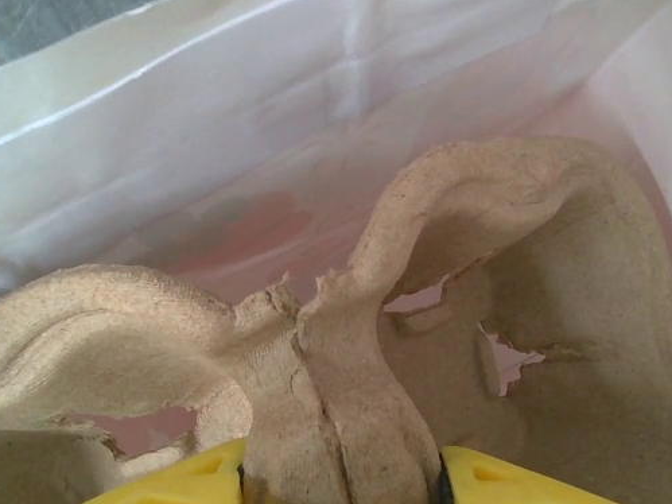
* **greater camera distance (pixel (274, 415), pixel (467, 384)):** Pixel (467, 384)
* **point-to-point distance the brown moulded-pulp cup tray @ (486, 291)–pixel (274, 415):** 8.3 cm
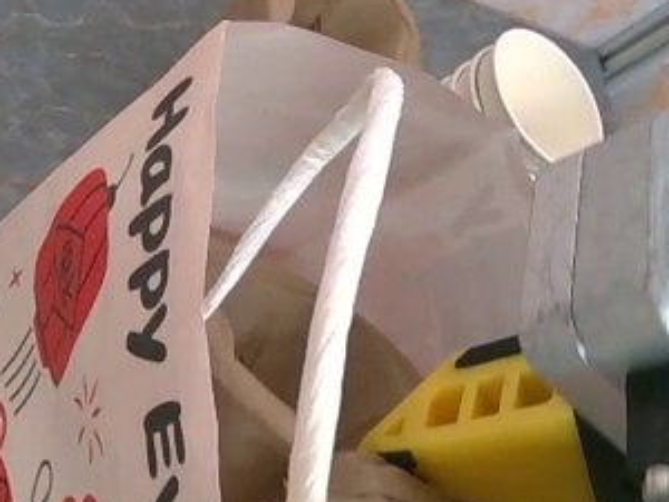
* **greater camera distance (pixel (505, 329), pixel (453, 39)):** Pixel (453, 39)
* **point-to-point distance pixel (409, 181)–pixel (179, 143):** 9.6 cm
